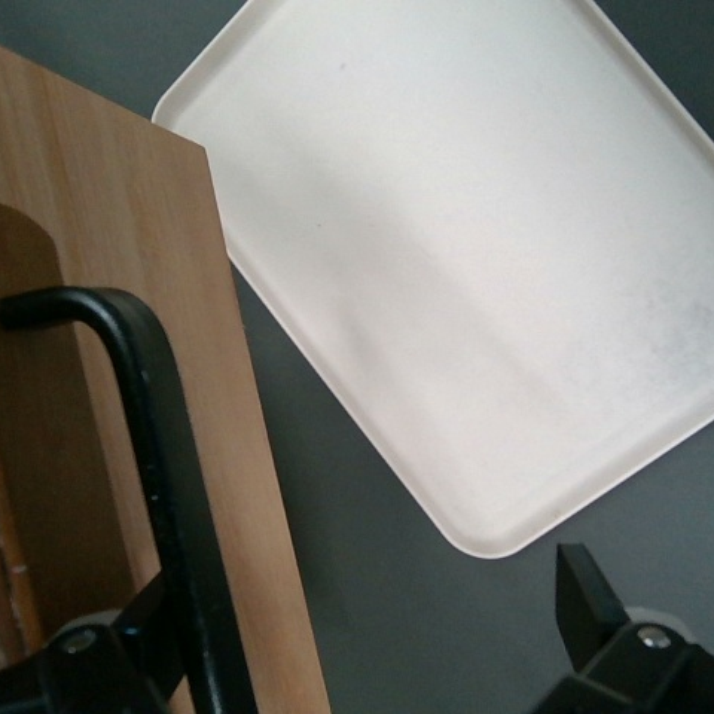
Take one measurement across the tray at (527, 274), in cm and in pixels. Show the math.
True span ≈ 27.2 cm
Edges: (304, 351), (657, 79)
Span in the image = √((657 - 304)² + (351 - 79)²) = 446 px
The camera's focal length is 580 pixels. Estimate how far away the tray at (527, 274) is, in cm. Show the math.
Depth = focal length × true span / span in the image = 580 × 27.2 / 446 = 35.4 cm
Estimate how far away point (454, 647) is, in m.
0.397
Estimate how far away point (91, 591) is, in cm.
13.2
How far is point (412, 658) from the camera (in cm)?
40.5
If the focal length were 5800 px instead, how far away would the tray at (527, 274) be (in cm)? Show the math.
Depth = focal length × true span / span in the image = 5800 × 27.2 / 446 = 353.7 cm
